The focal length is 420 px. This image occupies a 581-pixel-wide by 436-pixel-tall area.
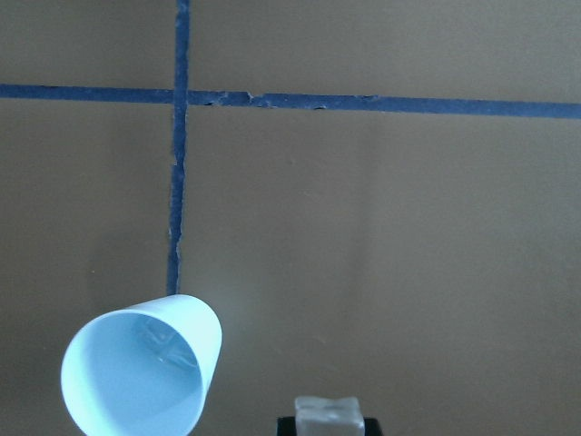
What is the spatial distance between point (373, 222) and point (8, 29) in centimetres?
29.3

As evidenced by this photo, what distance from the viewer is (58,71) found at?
0.973ft

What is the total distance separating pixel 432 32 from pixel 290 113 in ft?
0.353

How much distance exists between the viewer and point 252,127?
0.289 metres

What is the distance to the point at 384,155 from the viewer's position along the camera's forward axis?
283 millimetres

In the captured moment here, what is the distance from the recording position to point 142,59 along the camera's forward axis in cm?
29.2

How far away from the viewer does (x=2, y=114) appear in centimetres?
30.1

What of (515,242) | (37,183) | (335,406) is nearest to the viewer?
(335,406)

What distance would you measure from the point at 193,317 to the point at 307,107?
6.10 inches

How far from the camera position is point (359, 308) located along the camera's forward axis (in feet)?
0.946

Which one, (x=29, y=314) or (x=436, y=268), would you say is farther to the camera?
(x=29, y=314)

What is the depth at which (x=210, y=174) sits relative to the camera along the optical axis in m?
0.292

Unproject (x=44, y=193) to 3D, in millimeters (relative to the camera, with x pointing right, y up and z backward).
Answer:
(-178, 16, -301)

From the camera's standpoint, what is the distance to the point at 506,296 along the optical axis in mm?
281

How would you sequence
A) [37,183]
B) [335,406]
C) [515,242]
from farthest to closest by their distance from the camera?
[37,183], [515,242], [335,406]

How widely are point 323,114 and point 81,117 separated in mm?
171

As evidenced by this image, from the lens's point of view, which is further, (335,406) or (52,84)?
(52,84)

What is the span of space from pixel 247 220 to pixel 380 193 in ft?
0.306

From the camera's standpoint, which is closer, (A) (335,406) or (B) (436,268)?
(A) (335,406)

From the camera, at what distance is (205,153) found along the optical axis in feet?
0.956

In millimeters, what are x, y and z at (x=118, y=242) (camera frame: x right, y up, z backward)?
(-123, -19, -298)

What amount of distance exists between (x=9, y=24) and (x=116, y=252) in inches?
7.07

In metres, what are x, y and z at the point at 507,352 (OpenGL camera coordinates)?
(0.146, -0.092, -0.282)
